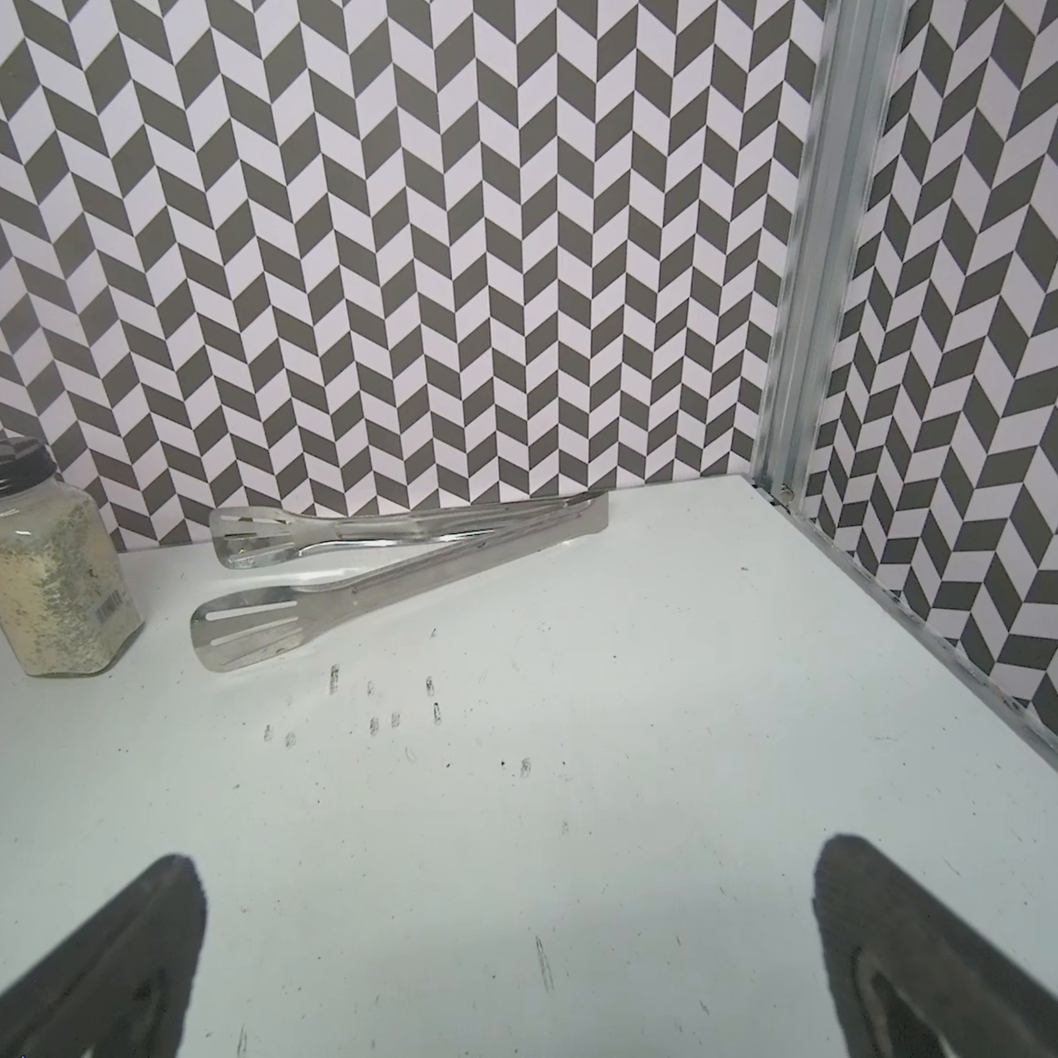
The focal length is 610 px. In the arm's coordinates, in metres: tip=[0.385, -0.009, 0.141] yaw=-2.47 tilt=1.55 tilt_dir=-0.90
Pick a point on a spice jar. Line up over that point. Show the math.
Spice jar: pixel (43, 569)
Where the gripper would land: below the image
Error right in the image ≈ -0.218 m
Error up in the image ≈ 0.211 m
Image right, in the arm's axes = (cos(yaw), sin(yaw)) = (cos(-2.47), sin(-2.47)) = (-0.783, -0.622)
Image up, in the arm's axes = (-sin(yaw), cos(yaw)) = (0.622, -0.783)
Move = error right × image right + error up × image up = -0.218 × (-0.783, -0.622) + 0.211 × (0.622, -0.783) = (0.302, -0.030) m
New position = tip + move = (0.385, -0.009) + (0.302, -0.030) = (0.687, -0.039) m
Length of the move = √(0.302² + (-0.030)²) = 0.303 m
Lined up already (within 0.02 m)? 0.303 ≥ 0.02, so no
